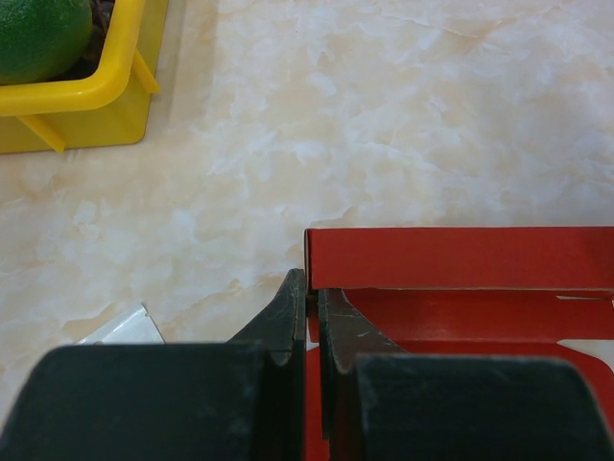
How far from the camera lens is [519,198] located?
0.219 meters

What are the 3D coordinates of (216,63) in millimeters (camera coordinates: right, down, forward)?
(-72, -125, 279)

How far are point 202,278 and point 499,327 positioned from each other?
0.160 meters

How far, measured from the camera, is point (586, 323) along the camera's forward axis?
0.187 m

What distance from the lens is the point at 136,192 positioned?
0.238 meters

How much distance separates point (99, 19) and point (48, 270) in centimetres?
15.0

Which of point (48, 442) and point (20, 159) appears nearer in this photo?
point (48, 442)

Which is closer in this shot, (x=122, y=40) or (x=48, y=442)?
(x=48, y=442)

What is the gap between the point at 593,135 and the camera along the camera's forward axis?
0.232 meters

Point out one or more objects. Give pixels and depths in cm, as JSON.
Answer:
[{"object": "fruit tray", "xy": [87, 96], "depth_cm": 19.4}, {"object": "green fruit", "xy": [38, 33], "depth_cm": 17.6}]

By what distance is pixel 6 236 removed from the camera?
0.232 m

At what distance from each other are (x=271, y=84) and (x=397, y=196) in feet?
0.407

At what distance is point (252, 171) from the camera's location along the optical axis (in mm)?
239

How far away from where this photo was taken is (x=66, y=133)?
23.4 cm

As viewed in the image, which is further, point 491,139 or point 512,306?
point 491,139

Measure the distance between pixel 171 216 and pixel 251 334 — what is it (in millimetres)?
166

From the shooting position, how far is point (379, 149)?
23.9 cm

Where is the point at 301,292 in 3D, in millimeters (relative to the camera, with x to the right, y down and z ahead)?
(-3, 19, 116)
